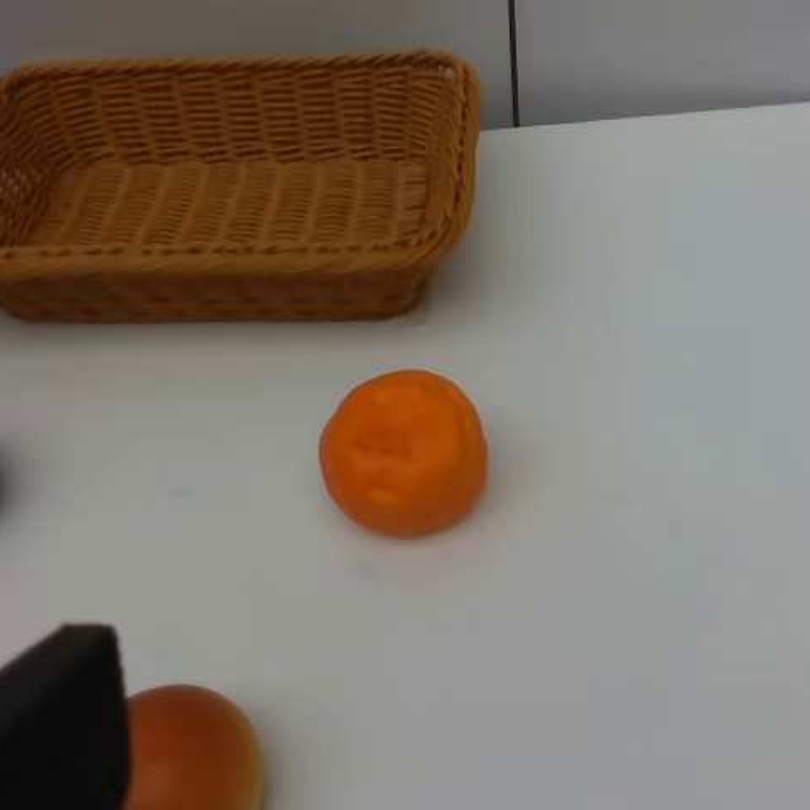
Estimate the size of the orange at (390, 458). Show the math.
Actual span ≈ 7.1 cm
Edges: (324, 477), (483, 432)
Span in pixels = √((483 - 324)² + (477 - 432)²) = 165 px
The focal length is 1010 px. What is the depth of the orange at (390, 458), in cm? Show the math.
Depth = focal length × actual span / span in pixels = 1010 × 7.1 / 165 = 43.5 cm
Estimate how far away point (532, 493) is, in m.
0.462
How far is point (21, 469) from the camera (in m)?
0.498
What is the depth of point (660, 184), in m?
0.616
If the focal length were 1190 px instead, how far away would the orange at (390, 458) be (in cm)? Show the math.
Depth = focal length × actual span / span in pixels = 1190 × 7.1 / 165 = 51.2 cm
